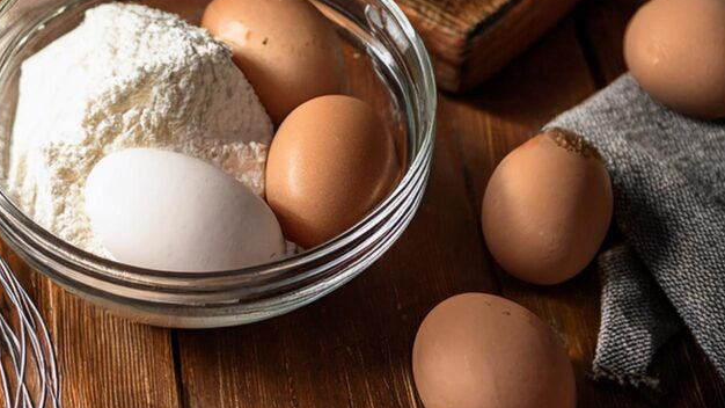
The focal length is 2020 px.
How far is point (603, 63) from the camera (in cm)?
74.1
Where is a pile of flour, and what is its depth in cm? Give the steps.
Location: (127, 110)
Edge pixels: (11, 145), (241, 74)
Size in the image = √((241 - 11)² + (145 - 74)²) = 241 px
Physical size ≈ 7.7 cm
Depth = focal length · physical size / size in the image = 2020 · 7.7 / 241 = 64.5 cm
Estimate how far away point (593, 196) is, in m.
0.643
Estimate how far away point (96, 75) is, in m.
0.646
